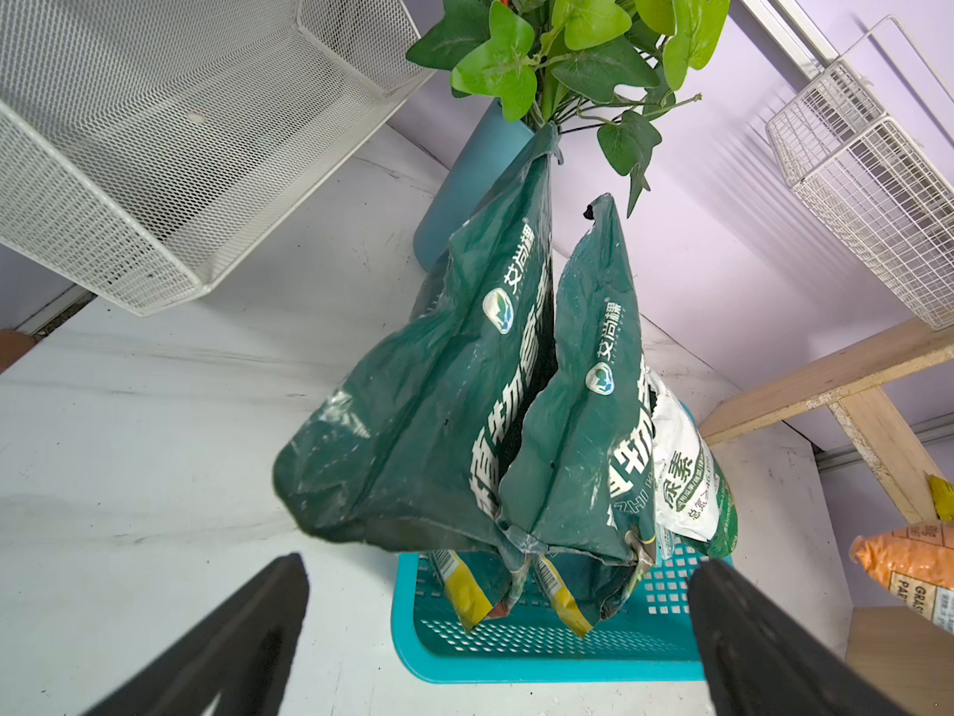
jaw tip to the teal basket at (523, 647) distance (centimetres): 24.0
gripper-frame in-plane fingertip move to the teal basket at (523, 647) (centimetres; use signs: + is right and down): [1.3, 21.6]
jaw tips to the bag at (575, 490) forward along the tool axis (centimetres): 9.0
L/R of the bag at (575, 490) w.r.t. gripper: right
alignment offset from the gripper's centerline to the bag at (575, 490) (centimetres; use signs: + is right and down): [3.5, 6.3]
